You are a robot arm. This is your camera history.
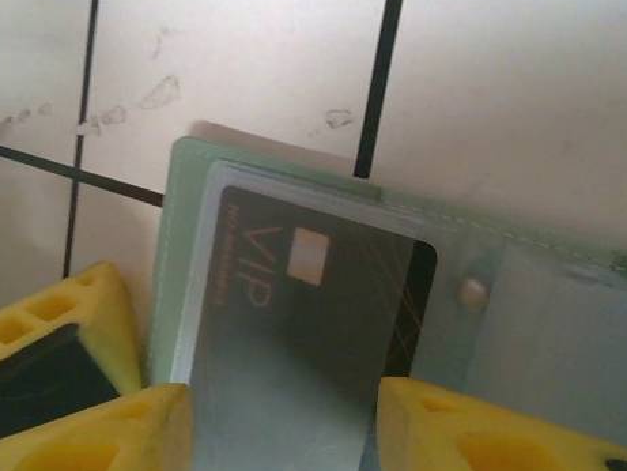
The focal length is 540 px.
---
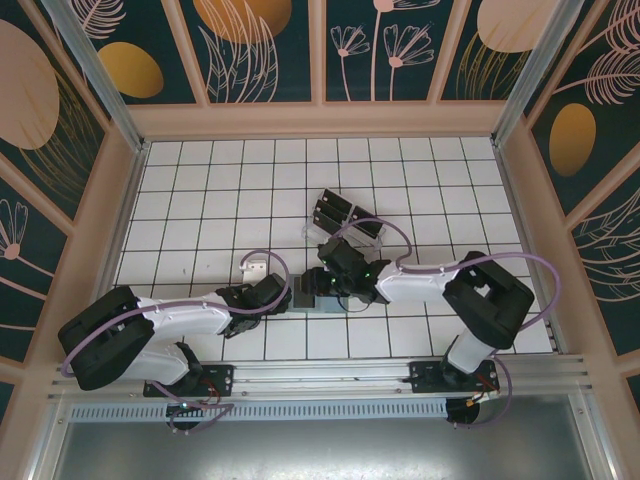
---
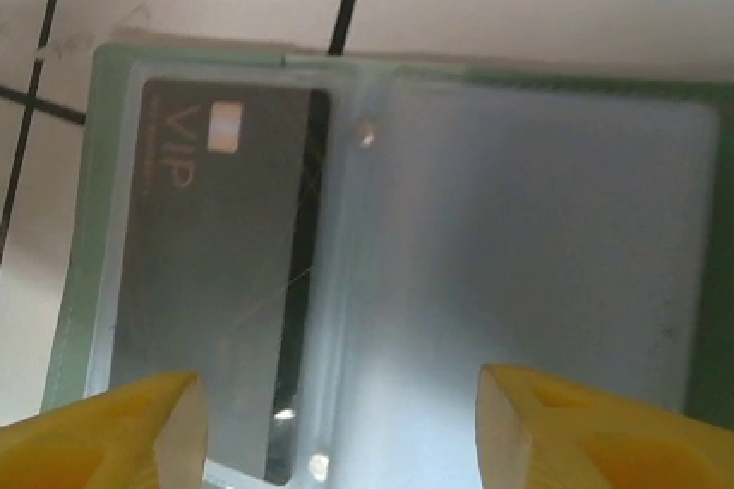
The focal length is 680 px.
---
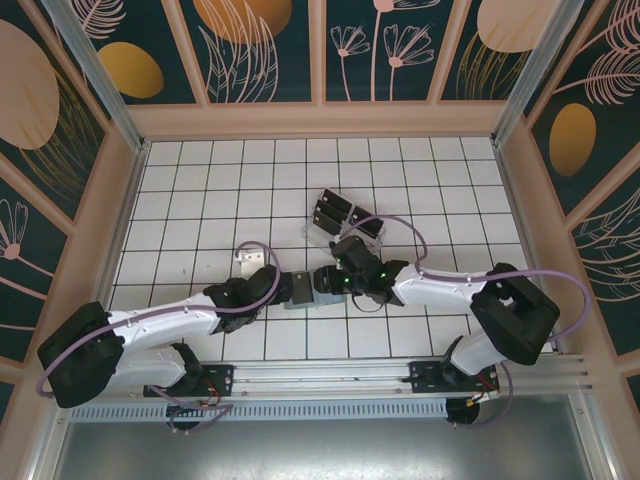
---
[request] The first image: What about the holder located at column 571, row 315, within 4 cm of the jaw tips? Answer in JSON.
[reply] {"answer": false}
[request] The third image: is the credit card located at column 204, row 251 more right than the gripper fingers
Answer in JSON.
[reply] {"answer": false}
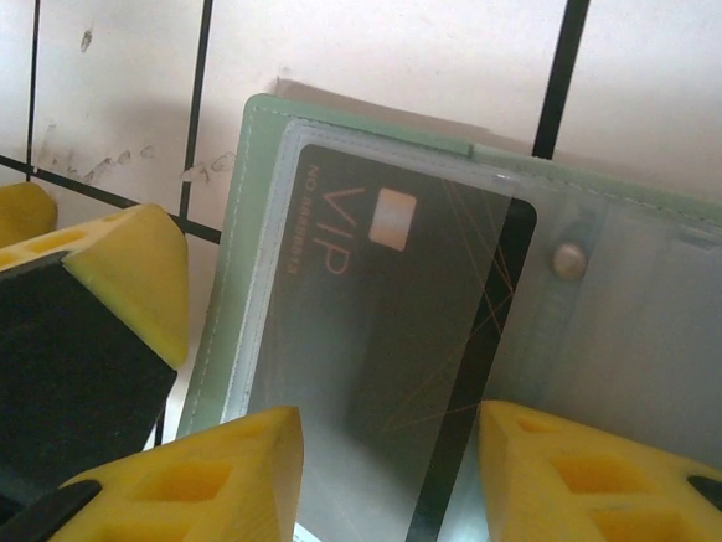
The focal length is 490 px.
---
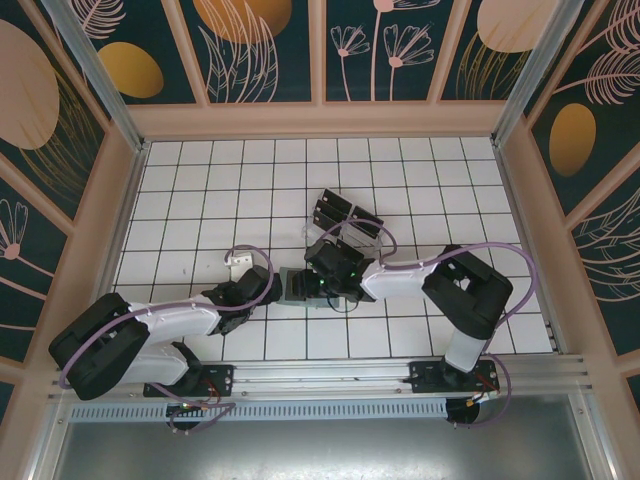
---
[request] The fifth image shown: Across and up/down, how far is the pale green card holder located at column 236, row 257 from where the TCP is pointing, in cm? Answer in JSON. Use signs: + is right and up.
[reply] {"right_cm": -4, "up_cm": 1}
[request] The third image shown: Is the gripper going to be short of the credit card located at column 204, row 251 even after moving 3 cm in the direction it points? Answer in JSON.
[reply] {"answer": true}
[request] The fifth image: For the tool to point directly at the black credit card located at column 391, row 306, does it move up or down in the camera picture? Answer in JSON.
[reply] {"answer": "up"}
